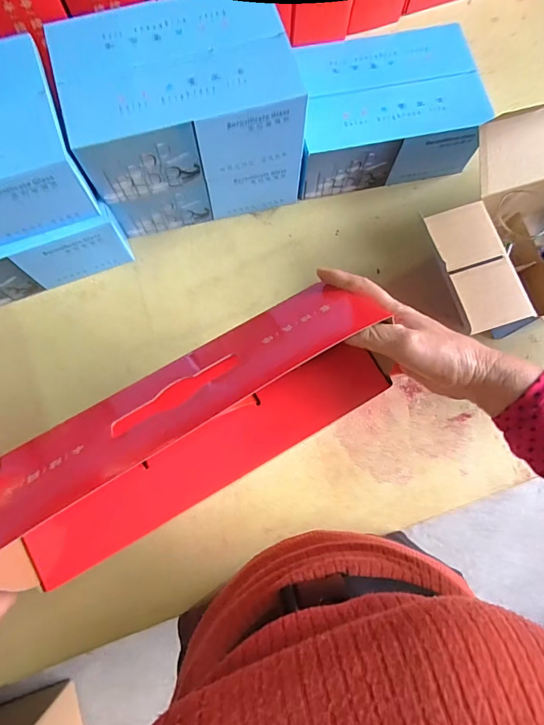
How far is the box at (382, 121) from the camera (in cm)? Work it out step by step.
Opposite edges: (303, 139), (492, 107)
True size ≈ 31.8 cm
Size in the image = √((492 − 303)² + (139 − 107)²) = 192 px
Focal length ≈ 420 px
Depth = focal length × true size / size in the image = 420 × 31.8 / 192 = 69.6 cm
